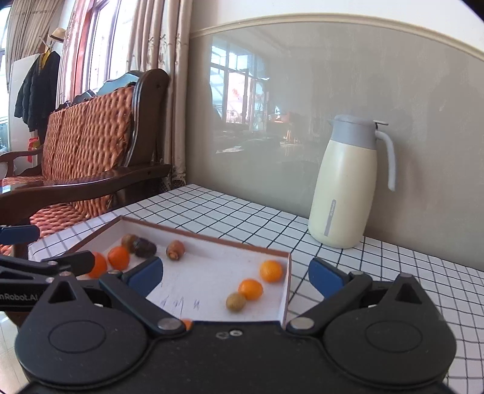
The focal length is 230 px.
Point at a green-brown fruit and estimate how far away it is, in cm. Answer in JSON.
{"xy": [236, 302], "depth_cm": 28.0}
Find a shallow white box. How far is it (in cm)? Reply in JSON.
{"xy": [212, 239], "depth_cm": 37.7}
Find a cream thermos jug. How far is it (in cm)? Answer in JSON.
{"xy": [345, 185], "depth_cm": 40.4}
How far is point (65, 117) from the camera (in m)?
1.095
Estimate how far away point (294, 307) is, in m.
0.298
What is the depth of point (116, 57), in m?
1.136
